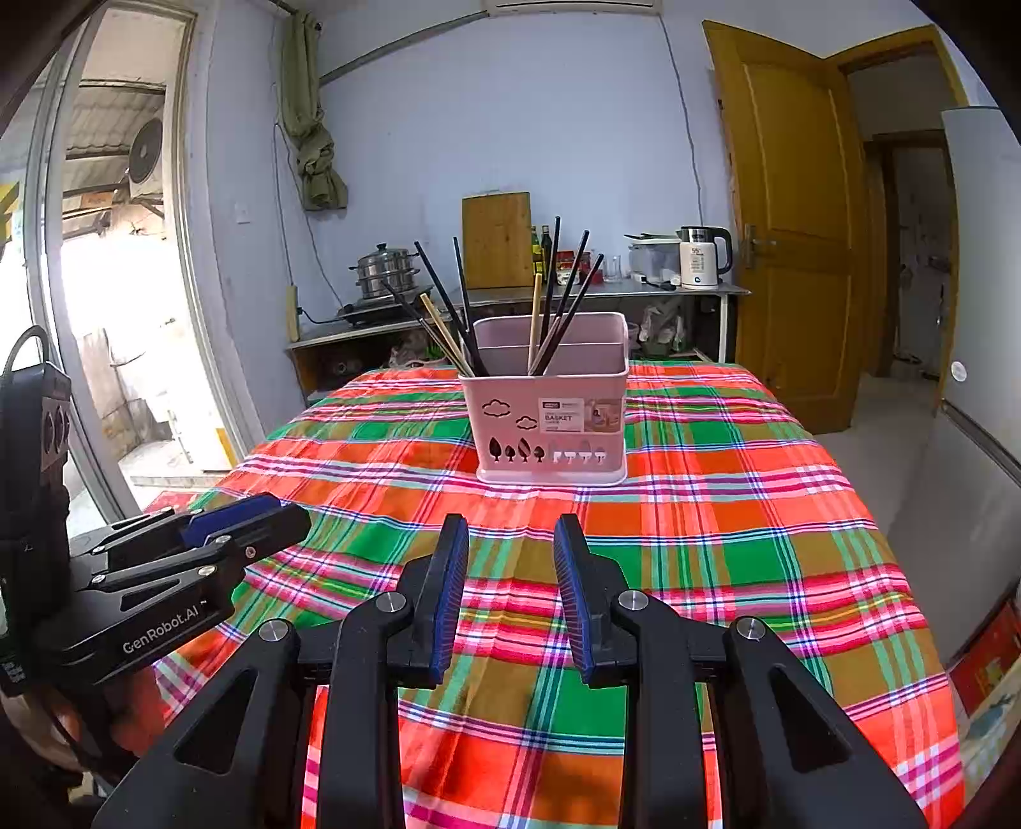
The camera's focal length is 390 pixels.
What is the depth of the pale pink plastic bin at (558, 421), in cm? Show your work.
Actual size ≈ 13.8 cm
Edge pixels: (466, 399), (624, 399)
Size in the image = 624 - 466 = 158 px
Distance from the camera = focal length · actual size / size in the image = 390 · 13.8 / 158 = 34.1 cm
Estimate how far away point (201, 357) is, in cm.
112.2
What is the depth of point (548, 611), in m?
0.24
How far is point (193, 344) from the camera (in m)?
1.12
